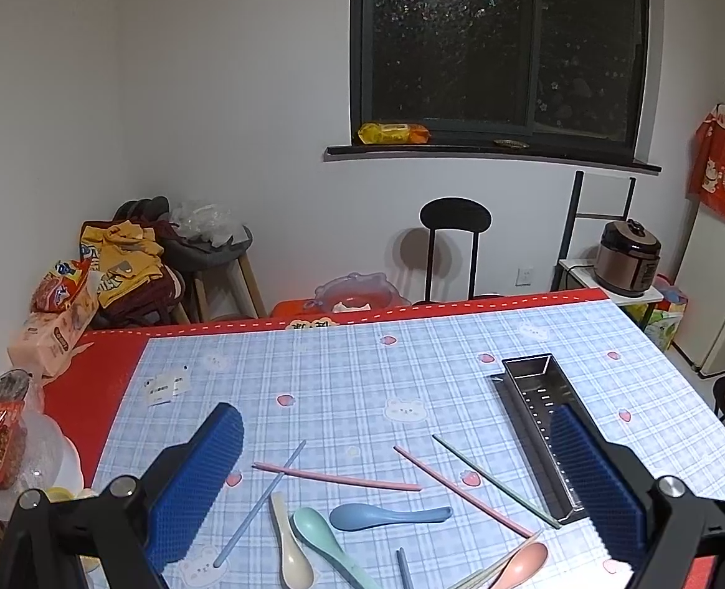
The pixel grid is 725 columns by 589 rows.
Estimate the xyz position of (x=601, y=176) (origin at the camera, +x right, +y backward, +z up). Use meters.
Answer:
(1.069, -1.433, 0.545)

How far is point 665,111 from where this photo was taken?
1257mm

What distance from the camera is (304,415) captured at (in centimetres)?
56.6

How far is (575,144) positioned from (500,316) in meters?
1.24

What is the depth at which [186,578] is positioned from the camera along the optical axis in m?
0.33

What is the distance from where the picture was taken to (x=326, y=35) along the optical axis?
1.08 meters

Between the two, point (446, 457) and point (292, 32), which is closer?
point (446, 457)

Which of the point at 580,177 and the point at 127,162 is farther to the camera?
the point at 580,177

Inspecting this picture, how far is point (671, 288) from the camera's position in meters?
1.59

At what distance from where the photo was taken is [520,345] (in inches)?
26.76

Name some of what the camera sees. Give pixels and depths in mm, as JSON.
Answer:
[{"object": "black chair", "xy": [456, 215], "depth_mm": 1283}, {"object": "tray", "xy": [529, 366], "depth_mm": 598}, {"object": "blue spoon", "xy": [385, 517], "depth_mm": 407}, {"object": "pink spoon", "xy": [504, 581], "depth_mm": 315}, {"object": "cream spoon", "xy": [292, 556], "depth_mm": 363}, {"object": "green spoon", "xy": [329, 543], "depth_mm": 382}]

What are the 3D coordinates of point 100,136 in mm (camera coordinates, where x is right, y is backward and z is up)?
(-878, -973, 518)

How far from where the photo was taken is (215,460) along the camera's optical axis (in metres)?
0.10

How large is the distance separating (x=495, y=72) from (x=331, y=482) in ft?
4.98

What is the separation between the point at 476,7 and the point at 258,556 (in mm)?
1716

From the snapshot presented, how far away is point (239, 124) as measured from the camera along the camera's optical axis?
3.960 ft

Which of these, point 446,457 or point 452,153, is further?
point 452,153

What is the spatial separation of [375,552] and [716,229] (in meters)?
2.04
